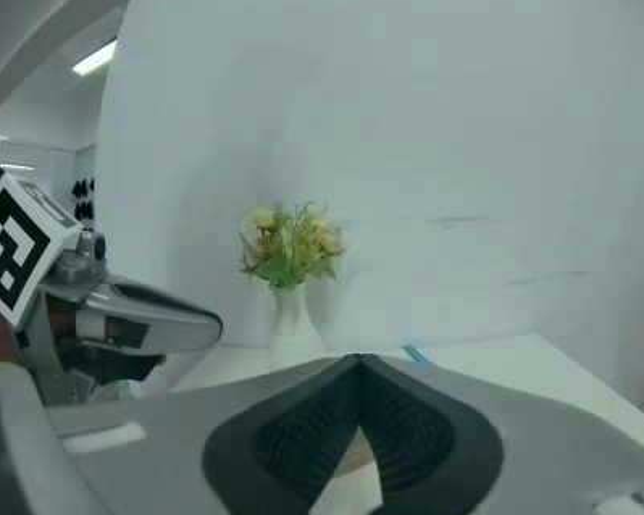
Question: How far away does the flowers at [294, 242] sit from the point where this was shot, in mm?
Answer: 335 mm.

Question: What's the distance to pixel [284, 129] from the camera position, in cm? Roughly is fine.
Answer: 47 cm.

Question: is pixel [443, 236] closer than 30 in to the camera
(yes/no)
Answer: Yes.

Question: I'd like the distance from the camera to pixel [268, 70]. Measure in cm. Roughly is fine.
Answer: 46 cm.

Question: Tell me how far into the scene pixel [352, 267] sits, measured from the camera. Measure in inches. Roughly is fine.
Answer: 19 in.

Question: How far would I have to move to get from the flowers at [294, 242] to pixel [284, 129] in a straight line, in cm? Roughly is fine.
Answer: 28 cm.

